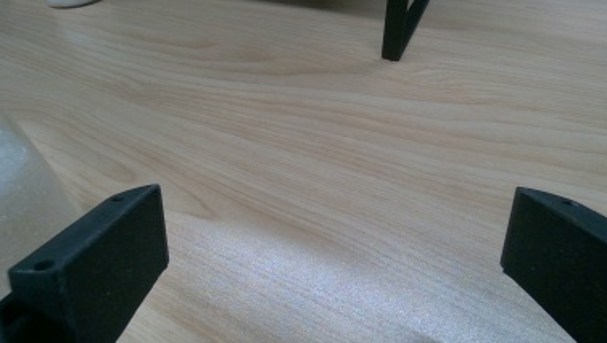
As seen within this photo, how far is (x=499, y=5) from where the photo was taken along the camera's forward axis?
0.339 meters

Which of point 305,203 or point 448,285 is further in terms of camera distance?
point 305,203

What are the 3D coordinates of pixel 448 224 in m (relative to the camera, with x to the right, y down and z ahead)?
(0.067, 0.025, 0.163)

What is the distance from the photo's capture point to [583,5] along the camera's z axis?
0.335 metres

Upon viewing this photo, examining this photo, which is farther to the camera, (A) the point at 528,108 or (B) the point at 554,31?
(B) the point at 554,31

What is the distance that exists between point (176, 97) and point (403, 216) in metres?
0.170

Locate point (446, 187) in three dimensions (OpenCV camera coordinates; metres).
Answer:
(0.073, 0.008, 0.179)

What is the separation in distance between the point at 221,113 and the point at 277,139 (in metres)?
0.046

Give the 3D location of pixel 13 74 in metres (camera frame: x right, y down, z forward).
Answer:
(-0.223, -0.074, 0.266)

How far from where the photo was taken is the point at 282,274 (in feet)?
0.483

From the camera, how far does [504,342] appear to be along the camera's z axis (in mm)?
126

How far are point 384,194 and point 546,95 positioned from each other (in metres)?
0.148

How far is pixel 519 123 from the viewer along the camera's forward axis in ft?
0.700

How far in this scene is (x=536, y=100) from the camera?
230mm

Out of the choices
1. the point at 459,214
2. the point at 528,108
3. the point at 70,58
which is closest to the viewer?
the point at 459,214

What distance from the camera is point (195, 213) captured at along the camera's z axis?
170 mm

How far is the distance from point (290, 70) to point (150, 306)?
0.610 feet

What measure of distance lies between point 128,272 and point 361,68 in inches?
9.01

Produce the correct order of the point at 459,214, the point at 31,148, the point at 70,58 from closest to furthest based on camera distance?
the point at 31,148 → the point at 459,214 → the point at 70,58

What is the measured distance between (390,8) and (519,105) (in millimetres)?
107

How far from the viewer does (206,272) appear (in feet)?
0.486

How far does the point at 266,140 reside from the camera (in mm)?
207

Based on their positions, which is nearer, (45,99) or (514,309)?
(514,309)
